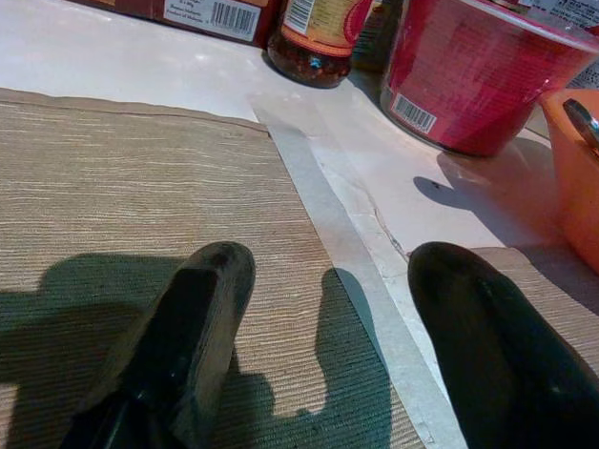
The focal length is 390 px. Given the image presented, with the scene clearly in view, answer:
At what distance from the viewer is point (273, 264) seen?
0.456 feet

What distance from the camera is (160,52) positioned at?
24.1cm

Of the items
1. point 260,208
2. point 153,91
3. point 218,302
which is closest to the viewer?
point 218,302

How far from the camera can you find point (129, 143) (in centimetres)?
16.2

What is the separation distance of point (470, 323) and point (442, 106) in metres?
0.204

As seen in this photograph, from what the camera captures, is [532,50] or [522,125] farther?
[522,125]

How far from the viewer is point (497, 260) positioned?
0.606 ft

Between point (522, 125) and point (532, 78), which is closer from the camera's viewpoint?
point (532, 78)

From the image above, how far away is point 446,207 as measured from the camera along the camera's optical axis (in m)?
0.210

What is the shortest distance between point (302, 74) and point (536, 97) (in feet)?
0.489

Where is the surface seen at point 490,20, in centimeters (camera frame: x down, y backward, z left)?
(-10.9, -20.4, -10.2)

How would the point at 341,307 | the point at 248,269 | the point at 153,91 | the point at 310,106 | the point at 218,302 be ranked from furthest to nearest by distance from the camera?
the point at 310,106 > the point at 153,91 > the point at 341,307 > the point at 248,269 > the point at 218,302

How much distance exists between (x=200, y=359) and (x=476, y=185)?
0.736ft

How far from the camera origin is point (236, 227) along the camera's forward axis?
147mm

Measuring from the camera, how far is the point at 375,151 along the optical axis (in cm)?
23.4

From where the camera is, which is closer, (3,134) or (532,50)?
(3,134)

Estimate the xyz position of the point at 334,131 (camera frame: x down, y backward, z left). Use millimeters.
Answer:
(-57, -237, -21)

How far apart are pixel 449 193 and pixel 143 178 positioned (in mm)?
164

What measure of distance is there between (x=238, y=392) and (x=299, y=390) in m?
0.017

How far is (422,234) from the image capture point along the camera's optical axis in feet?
0.600

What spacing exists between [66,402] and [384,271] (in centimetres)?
11.3

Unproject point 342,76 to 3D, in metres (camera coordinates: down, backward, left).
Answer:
(-0.107, -0.280, -0.032)

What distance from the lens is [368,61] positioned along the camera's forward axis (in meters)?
0.327
